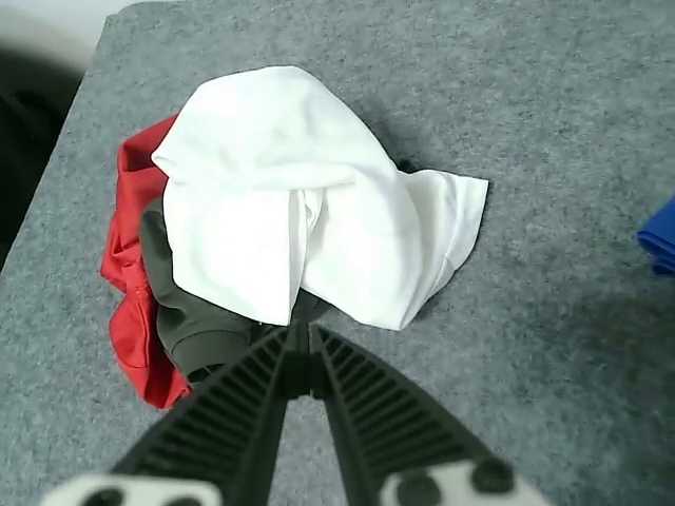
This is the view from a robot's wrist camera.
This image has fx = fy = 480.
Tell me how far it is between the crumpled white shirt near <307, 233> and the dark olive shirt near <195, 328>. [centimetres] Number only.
8.2
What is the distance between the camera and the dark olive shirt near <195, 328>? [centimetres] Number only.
26.5
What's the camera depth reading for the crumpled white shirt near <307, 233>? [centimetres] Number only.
27.0
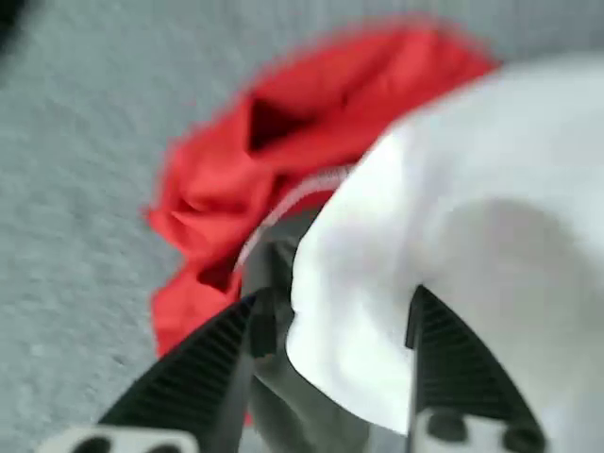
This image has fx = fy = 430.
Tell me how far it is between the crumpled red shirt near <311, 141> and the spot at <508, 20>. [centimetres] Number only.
15.0
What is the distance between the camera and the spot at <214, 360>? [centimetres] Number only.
10.0
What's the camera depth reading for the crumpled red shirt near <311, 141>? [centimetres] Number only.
20.4
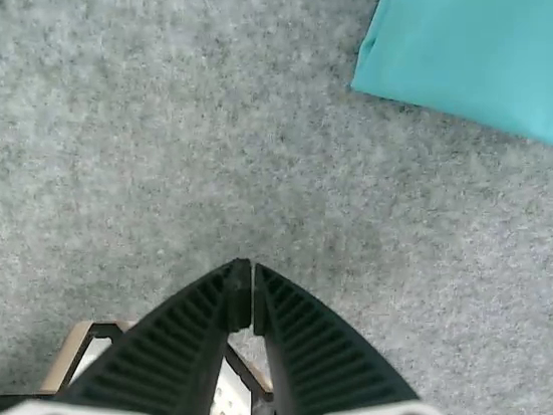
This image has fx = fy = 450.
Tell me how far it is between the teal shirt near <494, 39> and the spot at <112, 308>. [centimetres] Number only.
22.6
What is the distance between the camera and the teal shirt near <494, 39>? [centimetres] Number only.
17.7
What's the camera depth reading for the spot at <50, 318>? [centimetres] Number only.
25.4
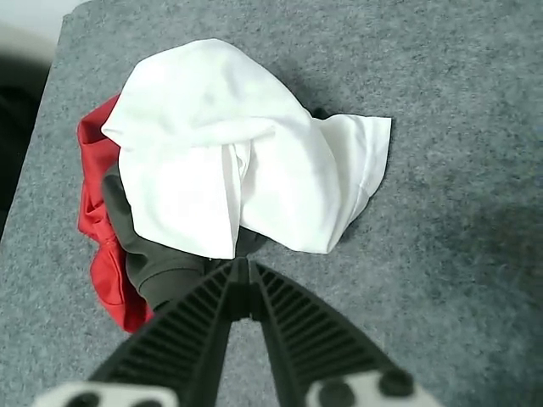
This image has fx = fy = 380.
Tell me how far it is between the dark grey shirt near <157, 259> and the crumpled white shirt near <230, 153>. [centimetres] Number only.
8.8
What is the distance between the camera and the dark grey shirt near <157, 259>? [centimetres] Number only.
26.1
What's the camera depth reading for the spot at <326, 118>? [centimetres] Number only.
32.1
